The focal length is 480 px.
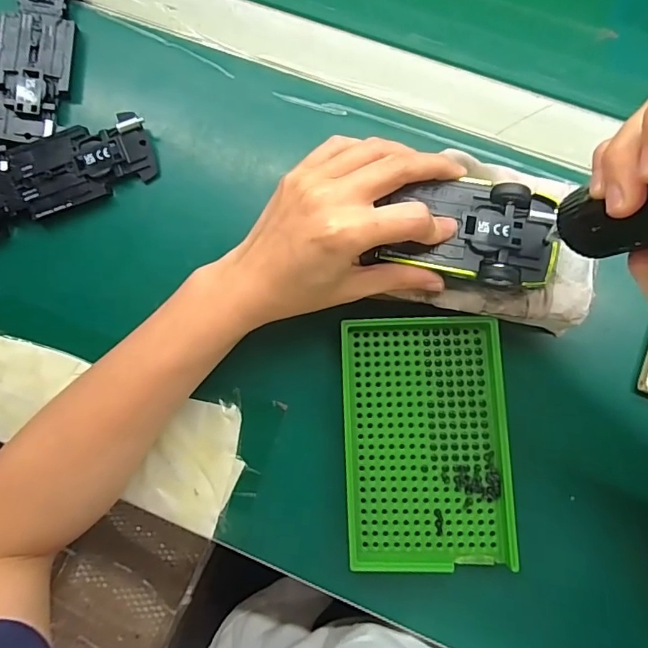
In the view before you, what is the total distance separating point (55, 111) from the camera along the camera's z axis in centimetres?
31.0

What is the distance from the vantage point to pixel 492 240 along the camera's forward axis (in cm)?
25.4

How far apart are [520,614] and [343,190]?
0.860 ft

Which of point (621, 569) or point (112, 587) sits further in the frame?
point (112, 587)

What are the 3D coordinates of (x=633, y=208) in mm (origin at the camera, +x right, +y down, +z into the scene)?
(105, -41, 164)

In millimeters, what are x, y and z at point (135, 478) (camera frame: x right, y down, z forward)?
(-116, 93, 301)

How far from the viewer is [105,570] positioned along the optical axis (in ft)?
1.797

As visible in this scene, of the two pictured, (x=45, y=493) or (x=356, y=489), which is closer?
(x=45, y=493)

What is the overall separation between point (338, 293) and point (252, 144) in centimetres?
13.6

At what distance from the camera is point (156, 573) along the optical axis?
0.547m

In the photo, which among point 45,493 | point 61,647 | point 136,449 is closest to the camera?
point 45,493

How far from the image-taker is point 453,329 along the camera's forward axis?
294 millimetres

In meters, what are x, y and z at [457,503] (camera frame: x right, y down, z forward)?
(0.075, 0.100, 0.290)

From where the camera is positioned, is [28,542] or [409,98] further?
[409,98]

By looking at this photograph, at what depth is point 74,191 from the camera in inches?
11.93

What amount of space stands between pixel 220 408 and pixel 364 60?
25.4 centimetres

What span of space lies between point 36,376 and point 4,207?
4.45 inches

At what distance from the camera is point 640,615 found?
28.4 cm

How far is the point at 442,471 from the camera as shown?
291 millimetres

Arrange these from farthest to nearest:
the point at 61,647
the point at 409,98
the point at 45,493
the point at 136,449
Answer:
the point at 61,647
the point at 409,98
the point at 136,449
the point at 45,493

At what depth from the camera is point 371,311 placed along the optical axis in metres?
0.293

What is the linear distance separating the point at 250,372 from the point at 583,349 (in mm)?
209

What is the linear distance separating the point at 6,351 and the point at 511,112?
0.370 meters
